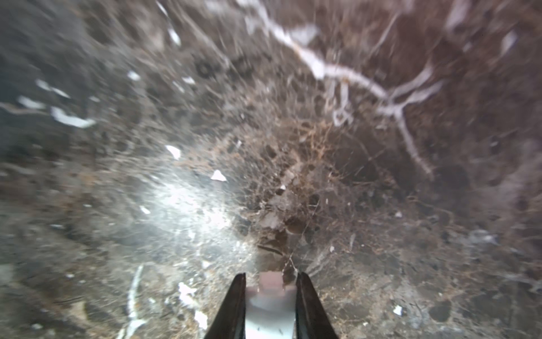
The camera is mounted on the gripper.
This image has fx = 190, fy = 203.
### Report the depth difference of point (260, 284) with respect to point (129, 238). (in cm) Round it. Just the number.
-3

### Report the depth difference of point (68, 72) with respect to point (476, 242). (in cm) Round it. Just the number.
-2

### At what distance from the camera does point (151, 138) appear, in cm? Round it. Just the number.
11

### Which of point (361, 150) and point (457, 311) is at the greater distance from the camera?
point (457, 311)

